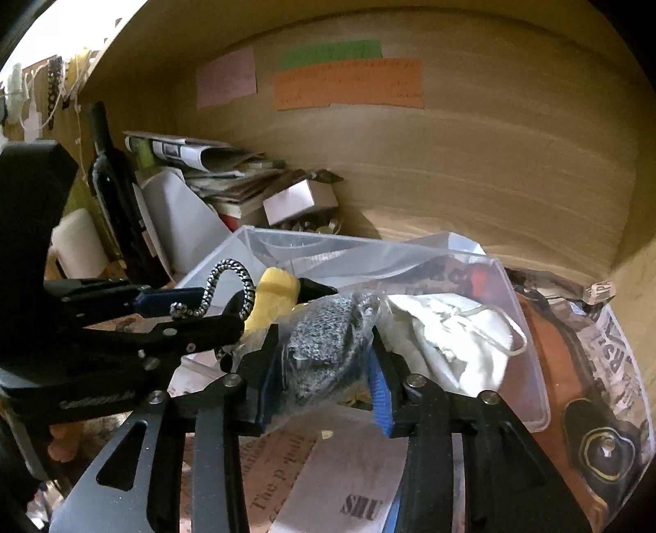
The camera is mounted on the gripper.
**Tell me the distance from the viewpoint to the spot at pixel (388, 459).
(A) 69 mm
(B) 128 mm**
(B)

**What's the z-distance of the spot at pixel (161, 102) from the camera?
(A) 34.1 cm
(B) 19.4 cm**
(A)

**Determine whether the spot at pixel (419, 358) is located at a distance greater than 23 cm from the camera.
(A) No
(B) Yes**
(A)

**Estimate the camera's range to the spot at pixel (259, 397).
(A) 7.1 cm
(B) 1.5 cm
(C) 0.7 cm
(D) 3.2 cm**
(A)

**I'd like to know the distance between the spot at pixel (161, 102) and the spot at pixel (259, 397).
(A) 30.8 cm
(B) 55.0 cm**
(B)

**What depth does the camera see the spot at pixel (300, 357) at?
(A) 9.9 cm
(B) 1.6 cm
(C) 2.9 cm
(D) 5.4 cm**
(A)

